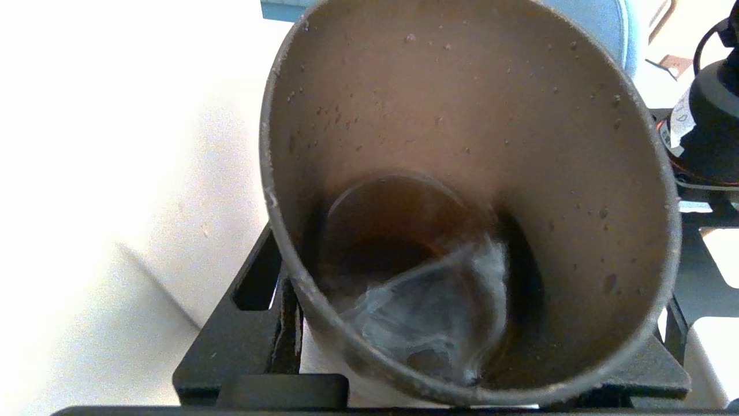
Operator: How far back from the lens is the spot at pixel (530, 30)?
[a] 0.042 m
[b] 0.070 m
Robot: [b]
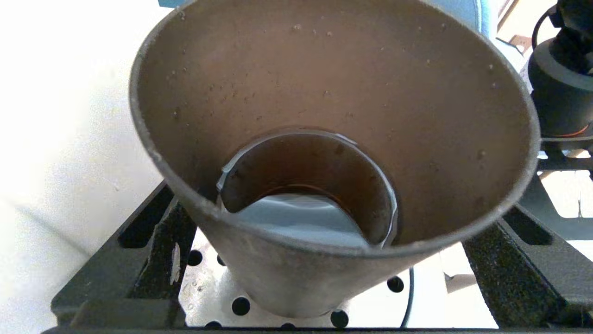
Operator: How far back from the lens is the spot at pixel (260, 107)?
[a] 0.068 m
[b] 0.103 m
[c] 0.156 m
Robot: [b]
